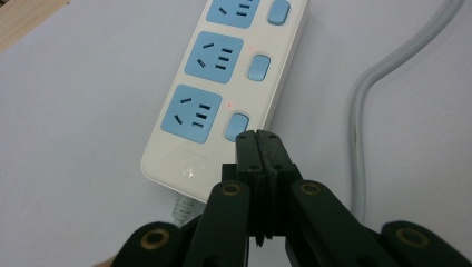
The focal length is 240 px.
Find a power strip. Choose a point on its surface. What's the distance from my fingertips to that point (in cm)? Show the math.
Where the fingertips would meet: at (257, 147), depth ≈ 11.2 cm
Power strip: at (220, 104), depth ≈ 15.7 cm
Ahead = object depth - fingertip depth = 15.7 - 11.2 = 4.5 cm
Right of the fingertips ≈ -2.0 cm
Down from the fingertips ≈ -2.6 cm
Straight-line distance = sqrt(ahead^2 + right^2 + down^2) = sqrt(4.5^2 + (-2.0)^2 + (-2.6)^2) = 5.6 cm
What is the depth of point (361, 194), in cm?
15.4
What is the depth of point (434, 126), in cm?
15.6
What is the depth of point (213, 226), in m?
0.058
